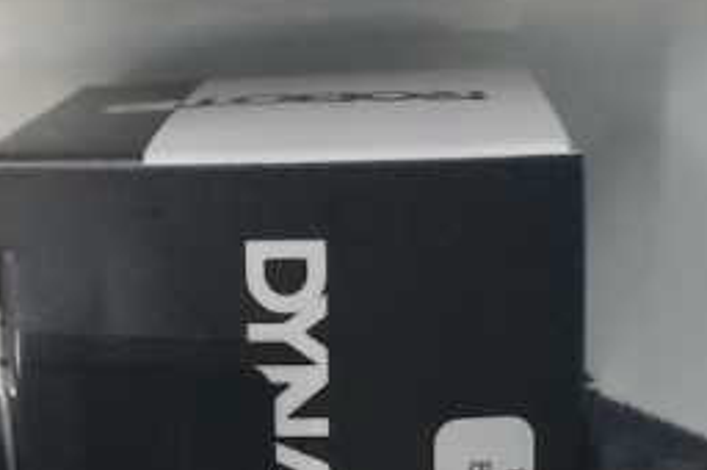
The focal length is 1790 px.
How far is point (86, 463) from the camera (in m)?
0.14
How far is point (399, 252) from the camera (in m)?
0.13
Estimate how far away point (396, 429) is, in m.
0.14
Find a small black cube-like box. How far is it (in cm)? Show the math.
Position in the image: (291, 297)
Edge pixels: (11, 468), (580, 447)
Size in pixels = √((580 - 11)² + (468 - 447)²) = 569 px
Actual size ≈ 4.3 cm
Distance = focal length × actual size / size in pixels = 1790 × 4.3 / 569 = 13.5 cm
